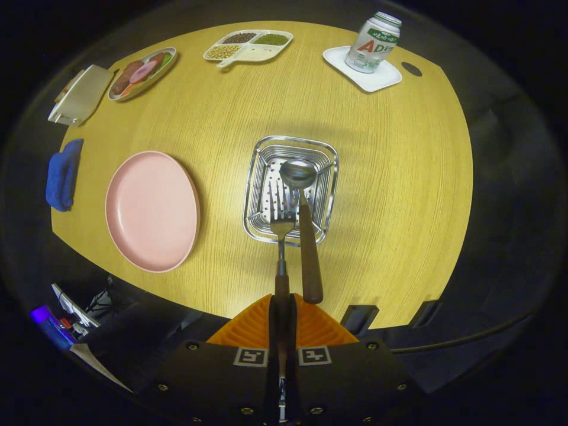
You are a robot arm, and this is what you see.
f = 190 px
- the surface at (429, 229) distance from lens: 24.3 centimeters
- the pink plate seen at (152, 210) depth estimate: 26.4 centimeters
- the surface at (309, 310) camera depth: 11.0 centimeters
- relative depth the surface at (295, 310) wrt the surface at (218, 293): -15.6 centimeters
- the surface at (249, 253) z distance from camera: 26.3 centimeters
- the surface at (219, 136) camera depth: 25.8 centimeters
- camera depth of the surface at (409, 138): 24.1 centimeters
